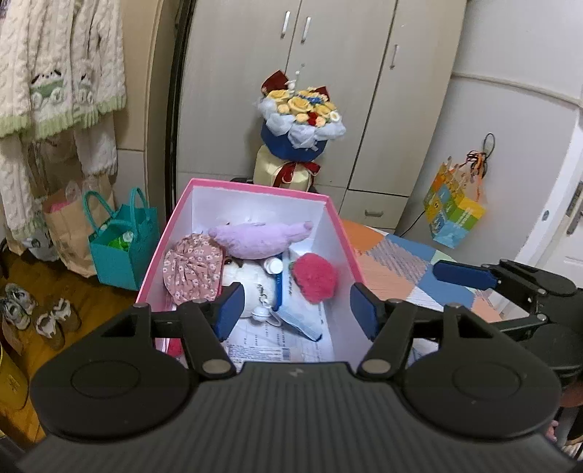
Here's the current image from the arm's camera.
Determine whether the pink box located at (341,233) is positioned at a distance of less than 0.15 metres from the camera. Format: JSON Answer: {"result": false}
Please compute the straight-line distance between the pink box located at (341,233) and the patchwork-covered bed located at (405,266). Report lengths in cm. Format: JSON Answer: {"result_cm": 23.4}
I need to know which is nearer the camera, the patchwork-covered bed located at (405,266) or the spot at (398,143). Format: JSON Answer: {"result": "patchwork-covered bed located at (405,266)"}
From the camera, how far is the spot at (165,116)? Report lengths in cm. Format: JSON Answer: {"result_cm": 106.4}
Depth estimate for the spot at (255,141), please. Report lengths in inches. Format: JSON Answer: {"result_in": 37.9}
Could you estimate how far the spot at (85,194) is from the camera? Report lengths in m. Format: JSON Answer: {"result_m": 0.757}
